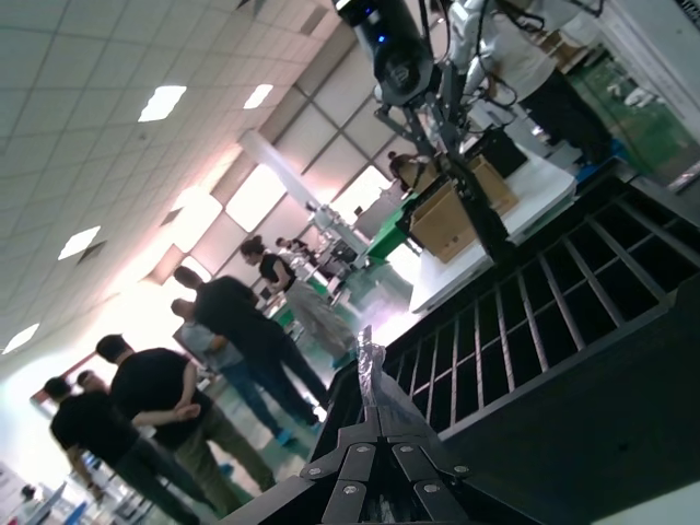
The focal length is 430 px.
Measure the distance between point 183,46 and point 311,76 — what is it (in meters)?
2.967

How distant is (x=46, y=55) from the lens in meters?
3.250

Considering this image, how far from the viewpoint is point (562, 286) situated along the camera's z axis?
1.655ft

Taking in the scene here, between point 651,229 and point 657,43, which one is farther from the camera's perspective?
point 657,43

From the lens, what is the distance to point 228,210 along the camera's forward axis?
25.156 ft

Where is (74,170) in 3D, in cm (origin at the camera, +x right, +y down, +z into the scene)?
(-295.1, -97.9, 459.0)

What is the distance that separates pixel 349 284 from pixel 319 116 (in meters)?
2.883

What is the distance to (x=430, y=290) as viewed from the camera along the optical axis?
1276 mm

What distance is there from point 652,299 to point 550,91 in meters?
2.339

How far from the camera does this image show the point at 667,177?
1.584 m

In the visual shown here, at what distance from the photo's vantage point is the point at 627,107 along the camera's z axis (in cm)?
302.7

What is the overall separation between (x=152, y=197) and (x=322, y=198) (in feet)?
8.872

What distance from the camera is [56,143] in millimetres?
4072

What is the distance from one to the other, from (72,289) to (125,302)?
93.7 cm

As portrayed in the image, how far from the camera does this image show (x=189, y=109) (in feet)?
17.854

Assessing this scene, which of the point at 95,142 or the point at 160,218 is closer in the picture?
the point at 95,142

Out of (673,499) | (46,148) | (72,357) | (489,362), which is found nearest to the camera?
(673,499)

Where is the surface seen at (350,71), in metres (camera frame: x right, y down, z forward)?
(0.039, -3.042, 6.882)

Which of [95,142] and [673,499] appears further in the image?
[95,142]

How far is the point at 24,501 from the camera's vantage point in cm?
558.4

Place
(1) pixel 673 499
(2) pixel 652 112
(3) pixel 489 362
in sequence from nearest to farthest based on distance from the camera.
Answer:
1. (1) pixel 673 499
2. (3) pixel 489 362
3. (2) pixel 652 112

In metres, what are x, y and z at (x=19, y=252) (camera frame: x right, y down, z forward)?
(-3.816, -0.099, 4.921)

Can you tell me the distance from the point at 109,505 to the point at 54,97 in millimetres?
5256
